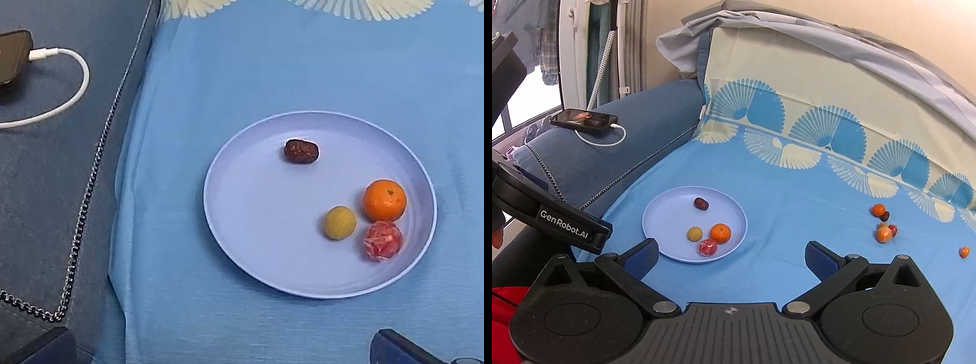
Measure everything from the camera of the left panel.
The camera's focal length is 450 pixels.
[request] Say which is nearer to the lens: the pale blue plate at (240,205) or the red wrapped fruit at (383,242).
(a) the pale blue plate
(b) the red wrapped fruit
[reply] (b) the red wrapped fruit
[request] need width of the pale blue plate at (240,205)
(a) 200 mm
(b) 350 mm
[reply] (a) 200 mm
